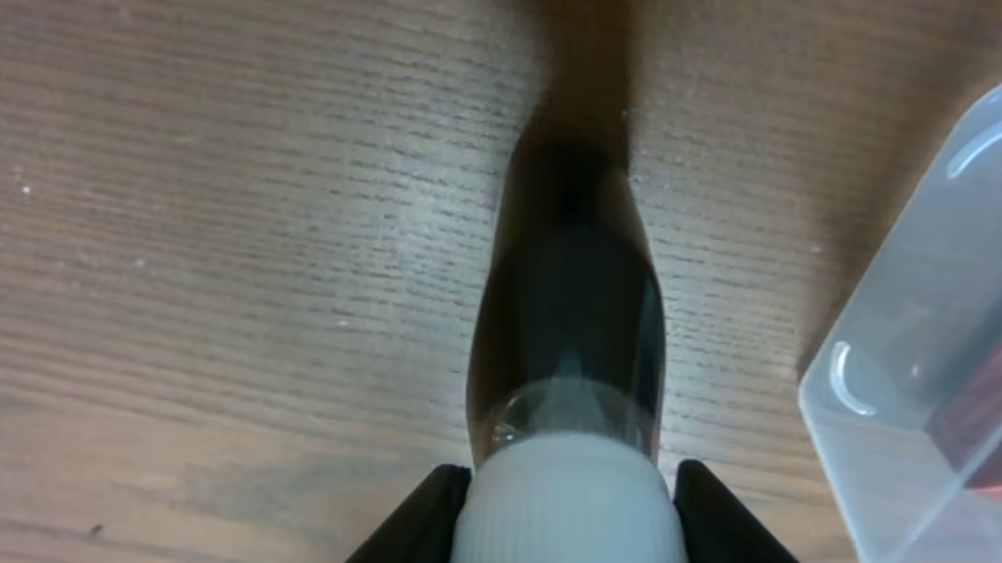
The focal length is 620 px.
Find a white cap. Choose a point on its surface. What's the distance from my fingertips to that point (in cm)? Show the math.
Where the fingertips would meet: pixel (549, 493), depth ≈ 9.5 cm
White cap: pixel (571, 550), depth ≈ 6.9 cm
Ahead = object depth - fingertip depth = 6.9 - 9.5 = -2.6 cm
Right of the fingertips ≈ 0.3 cm
Down from the fingertips ≈ -0.3 cm
Straight-line distance = √(ahead² + right² + down²) = √((-2.6)² + 0.3² + (-0.3)²) = 2.6 cm
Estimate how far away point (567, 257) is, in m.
0.112
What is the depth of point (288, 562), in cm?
24.0
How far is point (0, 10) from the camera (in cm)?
14.0
